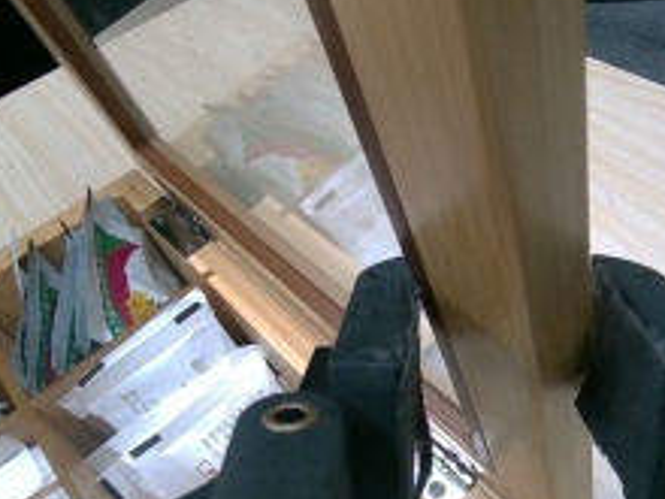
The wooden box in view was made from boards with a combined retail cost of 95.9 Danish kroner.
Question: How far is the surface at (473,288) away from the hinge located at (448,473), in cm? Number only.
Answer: 10

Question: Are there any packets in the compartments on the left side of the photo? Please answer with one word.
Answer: Yes

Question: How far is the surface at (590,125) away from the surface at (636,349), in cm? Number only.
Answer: 31

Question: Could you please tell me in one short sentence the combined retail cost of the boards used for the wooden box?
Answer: The boards had a combined retail cost of 95.9 Danish kroner.

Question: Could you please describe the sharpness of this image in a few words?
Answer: Slightly blurry and low resolution

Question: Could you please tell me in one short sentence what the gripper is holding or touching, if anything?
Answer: The gripper is holding the wooden frame of a lid with a clear panel.

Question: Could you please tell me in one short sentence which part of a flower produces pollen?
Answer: The anther, which is part of the stamen, produces pollen.

